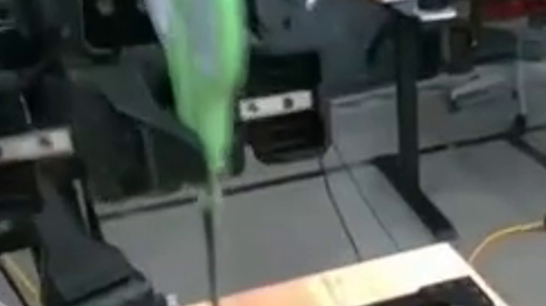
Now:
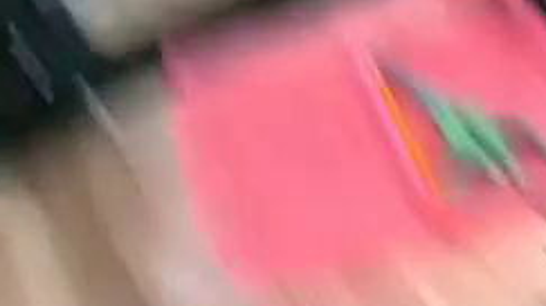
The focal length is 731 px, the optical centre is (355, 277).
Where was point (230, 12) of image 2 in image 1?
out of view
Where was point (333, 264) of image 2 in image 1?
out of view
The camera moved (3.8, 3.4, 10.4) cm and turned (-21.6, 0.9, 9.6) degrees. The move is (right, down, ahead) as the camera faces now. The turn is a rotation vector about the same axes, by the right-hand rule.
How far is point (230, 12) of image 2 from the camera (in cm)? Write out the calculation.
In image 1: out of view, so can't triangulate
Estimated depth ~ 60.4 cm
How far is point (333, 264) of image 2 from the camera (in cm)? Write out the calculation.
In image 1: out of view, so can't triangulate
Estimated depth ~ 45.2 cm
